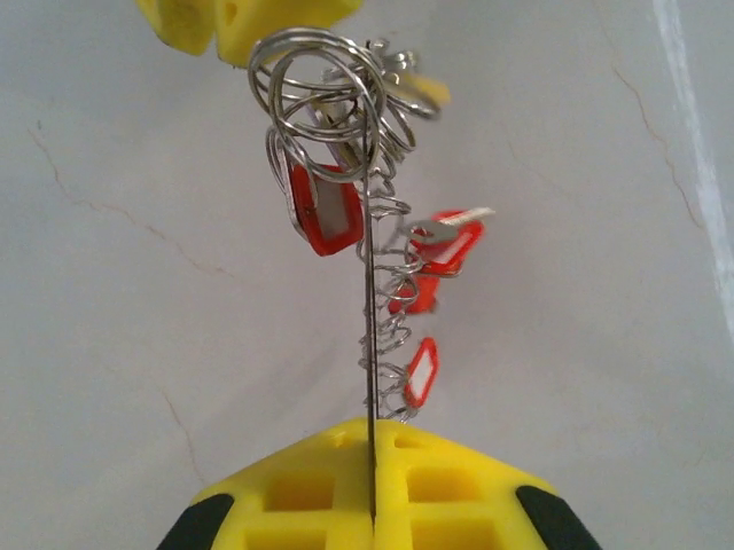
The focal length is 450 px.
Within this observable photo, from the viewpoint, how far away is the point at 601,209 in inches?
9.57

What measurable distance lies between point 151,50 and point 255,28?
0.824 ft

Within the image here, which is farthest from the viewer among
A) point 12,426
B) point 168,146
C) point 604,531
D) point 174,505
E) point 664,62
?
point 12,426

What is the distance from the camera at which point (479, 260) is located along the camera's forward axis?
0.864 feet

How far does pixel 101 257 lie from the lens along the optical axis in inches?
13.38

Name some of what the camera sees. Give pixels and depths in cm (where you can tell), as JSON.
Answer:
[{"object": "keyring", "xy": [414, 264]}, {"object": "table", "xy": [138, 287], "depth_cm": 33.3}]

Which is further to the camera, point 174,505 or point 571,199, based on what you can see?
point 174,505

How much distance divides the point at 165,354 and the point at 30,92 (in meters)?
0.23

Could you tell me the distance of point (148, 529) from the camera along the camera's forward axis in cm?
35.1

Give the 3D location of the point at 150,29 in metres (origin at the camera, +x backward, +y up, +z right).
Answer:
(-0.311, 0.171, -0.151)

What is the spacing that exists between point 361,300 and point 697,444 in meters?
0.20

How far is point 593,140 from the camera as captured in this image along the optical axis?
241 millimetres

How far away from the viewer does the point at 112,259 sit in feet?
1.10

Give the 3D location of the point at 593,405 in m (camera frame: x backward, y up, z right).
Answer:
(-0.253, -0.074, 0.128)

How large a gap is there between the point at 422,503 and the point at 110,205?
1.140ft

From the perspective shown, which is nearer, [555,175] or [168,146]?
[555,175]

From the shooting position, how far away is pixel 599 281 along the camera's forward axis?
24.7 centimetres

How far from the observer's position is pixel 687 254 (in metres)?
0.23
